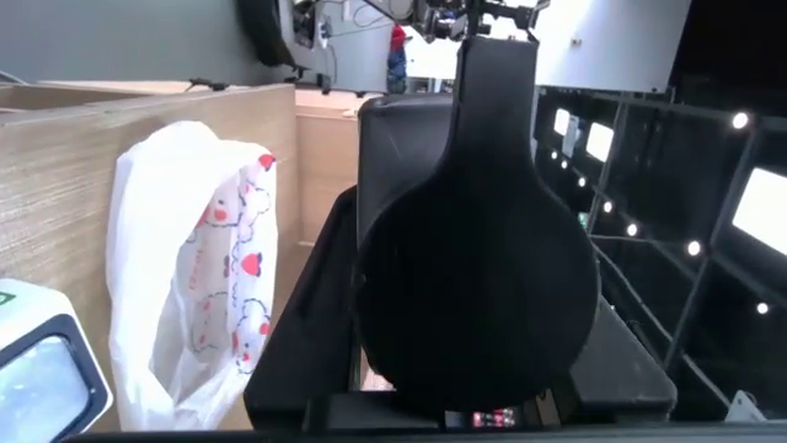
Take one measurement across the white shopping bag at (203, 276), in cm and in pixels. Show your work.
Actual span ≈ 18.5 cm
Endpoints: (107, 276), (273, 276)
Span in pixels = 273 − 107 = 166 px
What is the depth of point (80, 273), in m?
0.355
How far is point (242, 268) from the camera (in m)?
0.512
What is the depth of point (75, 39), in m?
1.082
